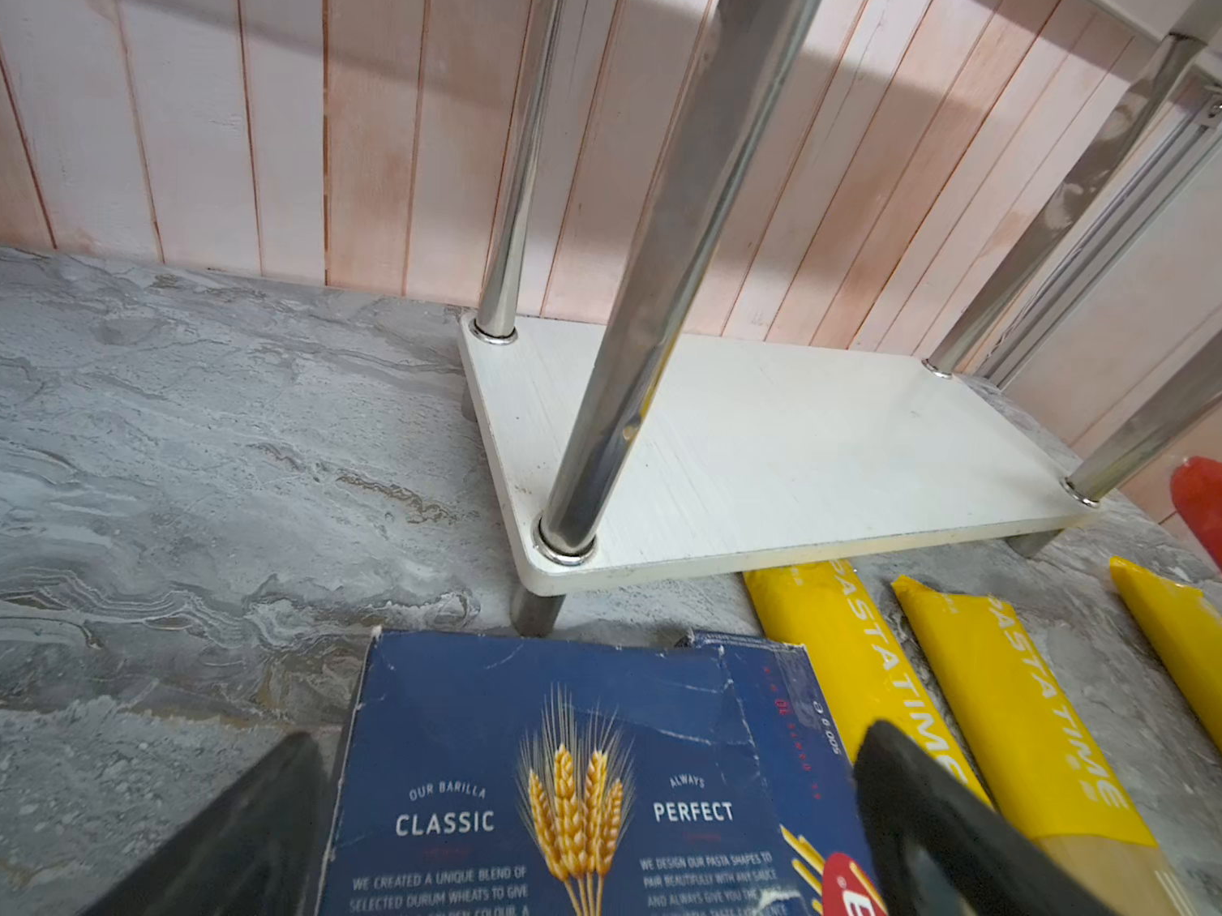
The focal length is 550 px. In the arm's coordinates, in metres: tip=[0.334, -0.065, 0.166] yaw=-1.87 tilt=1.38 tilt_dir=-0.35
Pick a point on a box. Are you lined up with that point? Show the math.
Box: pixel (542, 785)
Where the gripper would land if it went straight down: (508, 895)
Offset right in the image ≈ 0.007 m
Offset up in the image ≈ 0.026 m
Image right, in the arm's axes = (cos(yaw), sin(yaw)) = (cos(-1.87), sin(-1.87)) = (-0.295, -0.956)
Image up, in the arm's axes = (-sin(yaw), cos(yaw)) = (0.956, -0.295)
Move = offset right × image right + offset up × image up = 0.007 × (-0.295, -0.956) + 0.026 × (0.956, -0.295) = (0.023, -0.014) m
New position = tip + move = (0.334, -0.065) + (0.023, -0.014) = (0.357, -0.079) m
Length of the move = √(0.023² + (-0.014)²) = 0.027 m
Lined up (within 0.02 m)? 0.027 ≥ 0.02, so no
